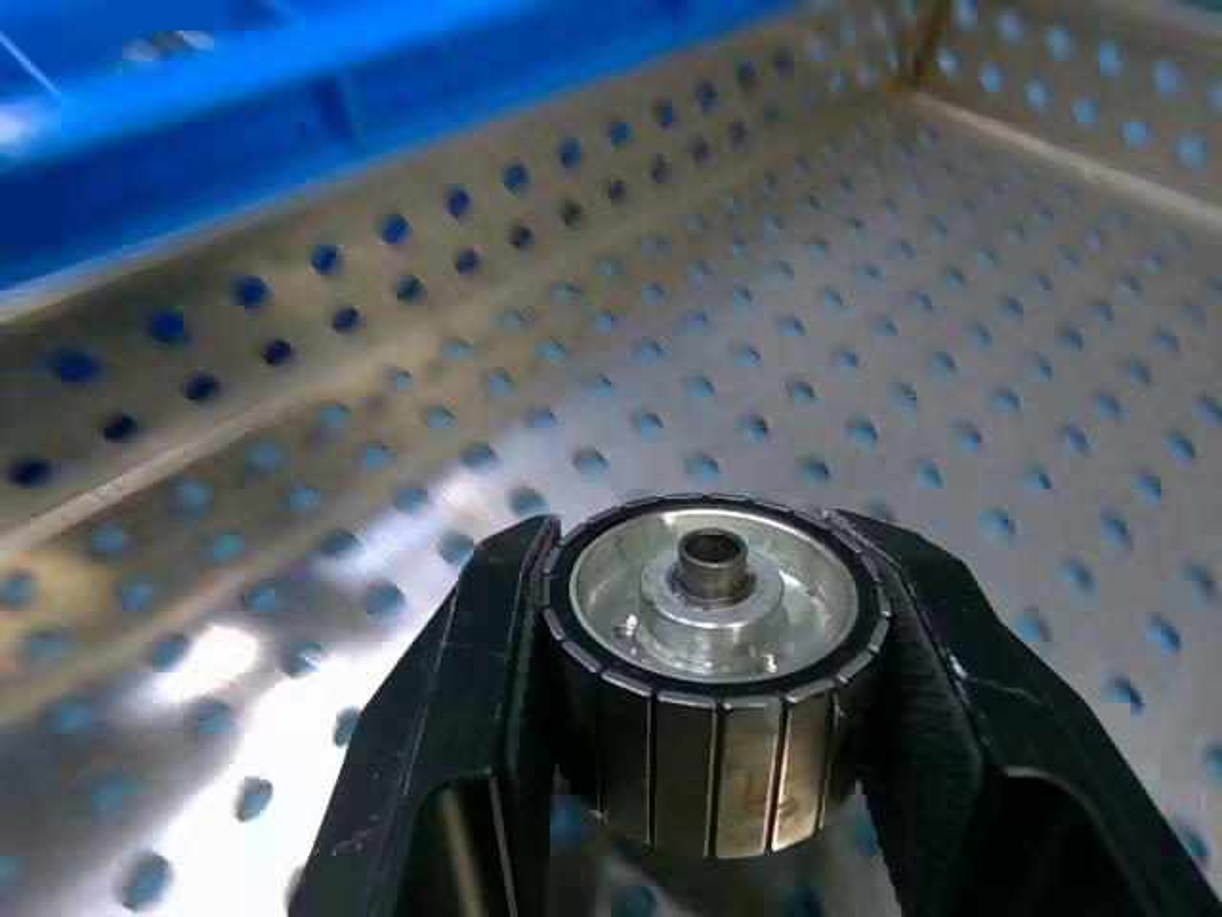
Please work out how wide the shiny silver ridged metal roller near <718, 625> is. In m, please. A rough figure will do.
Best guess: 0.03 m.
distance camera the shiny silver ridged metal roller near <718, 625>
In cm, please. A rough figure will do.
Roughly 7 cm.
